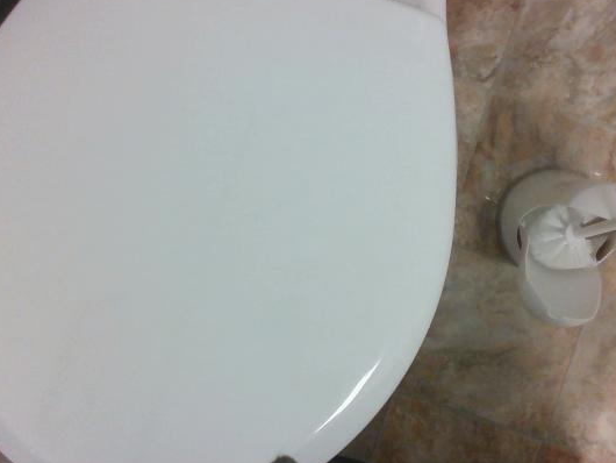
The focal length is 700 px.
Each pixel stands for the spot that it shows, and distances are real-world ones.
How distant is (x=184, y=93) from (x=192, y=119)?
0.016 metres

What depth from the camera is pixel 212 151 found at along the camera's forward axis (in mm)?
410

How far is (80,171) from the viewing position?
1.350ft

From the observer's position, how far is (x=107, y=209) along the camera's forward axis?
41.0 cm

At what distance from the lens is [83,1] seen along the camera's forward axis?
411 millimetres

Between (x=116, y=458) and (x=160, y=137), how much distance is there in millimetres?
185

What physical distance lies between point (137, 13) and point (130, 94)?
4.7 centimetres

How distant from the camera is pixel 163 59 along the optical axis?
0.412 metres

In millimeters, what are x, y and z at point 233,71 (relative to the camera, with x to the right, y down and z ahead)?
(-44, -93, 412)

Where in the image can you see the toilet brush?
(567, 236)

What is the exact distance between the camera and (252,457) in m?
0.399

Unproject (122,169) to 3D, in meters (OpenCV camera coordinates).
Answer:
(-0.107, -0.036, 0.411)

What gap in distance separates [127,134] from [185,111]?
0.118 feet

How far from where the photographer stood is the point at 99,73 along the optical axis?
412 millimetres

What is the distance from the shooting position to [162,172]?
1.345ft

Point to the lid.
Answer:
(205, 219)
